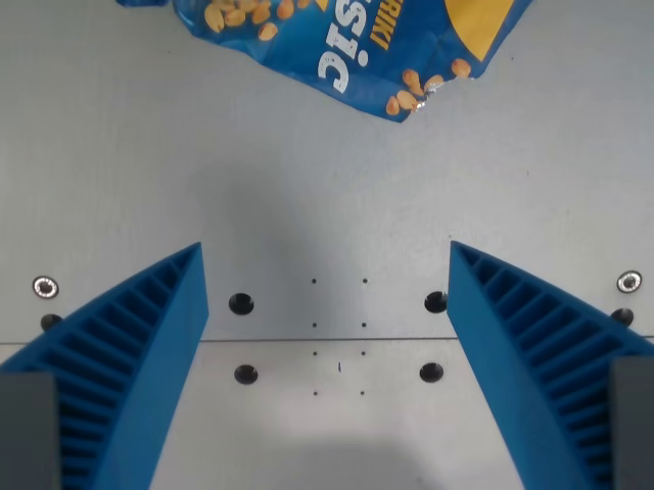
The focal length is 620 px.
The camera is 0.39 m above the tabletop.
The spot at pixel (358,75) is 0.02 m above the tabletop.
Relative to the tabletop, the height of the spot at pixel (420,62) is 0.03 m.
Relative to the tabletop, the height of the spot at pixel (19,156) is 0.00 m.
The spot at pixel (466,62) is 0.03 m above the tabletop.
